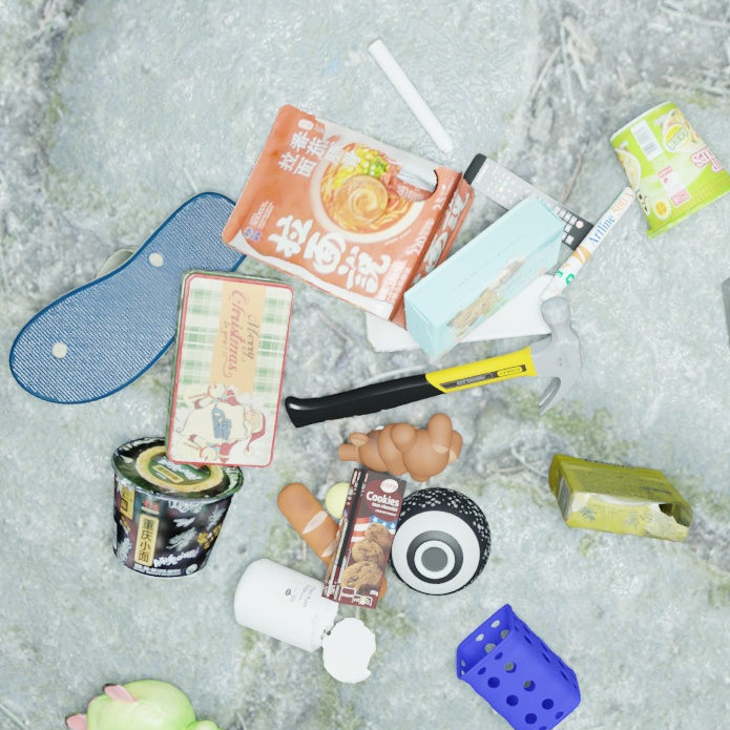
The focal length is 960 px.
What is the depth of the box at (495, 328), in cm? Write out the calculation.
Edge pixels: (368, 341), (541, 304)
Real span ≈ 18.7 cm
Span in pixels = √((541 − 368)² + (341 − 304)²) = 177 px
Depth = focal length × real span ÷ span in pixels = 960 × 18.7 ÷ 177 = 101.4 cm
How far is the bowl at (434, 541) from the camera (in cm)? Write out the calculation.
Edge pixels: (440, 487), (440, 595)
Real span ≈ 11.8 cm
Span in pixels = 595 − 487 = 108 px
Depth = focal length × real span ÷ span in pixels = 960 × 11.8 ÷ 108 = 104.9 cm
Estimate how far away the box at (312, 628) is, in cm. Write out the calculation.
Edge pixels: (240, 579), (373, 655)
Real span ≈ 17.1 cm
Span in pixels = √((373 − 240)² + (655 − 579)²) = 153 px
Depth = focal length × real span ÷ span in pixels = 960 × 17.1 ÷ 153 = 107.3 cm
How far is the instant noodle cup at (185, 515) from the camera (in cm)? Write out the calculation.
Edge pixels: (163, 438), (163, 577)
Real span ≈ 15.0 cm
Span in pixels = 577 − 438 = 139 px
Depth = focal length × real span ÷ span in pixels = 960 × 15.0 ÷ 139 = 103.6 cm
